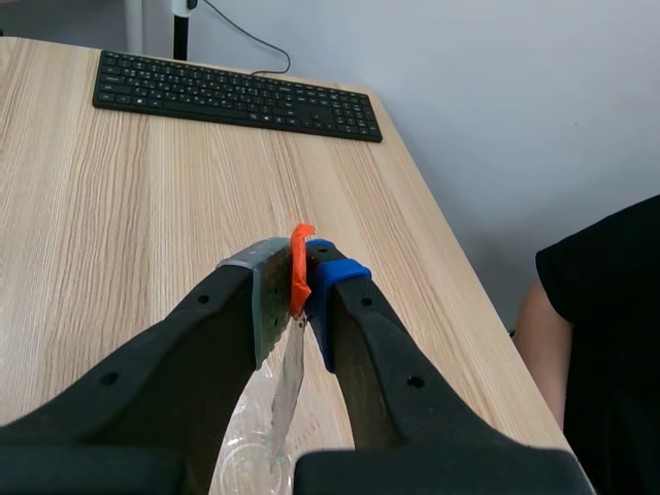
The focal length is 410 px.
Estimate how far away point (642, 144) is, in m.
0.64
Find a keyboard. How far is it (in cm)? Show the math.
Position in the image: (140, 85)
Edge pixels: (96, 78), (376, 119)
Span in pixels = sqrt((376 - 96)^2 + (119 - 78)^2) = 283 px
Actual span ≈ 41.6 cm
Distance = focal length * actual span / span in pixels = 410 * 41.6 / 283 = 60.3 cm
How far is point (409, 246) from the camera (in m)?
0.54
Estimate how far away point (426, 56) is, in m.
0.69
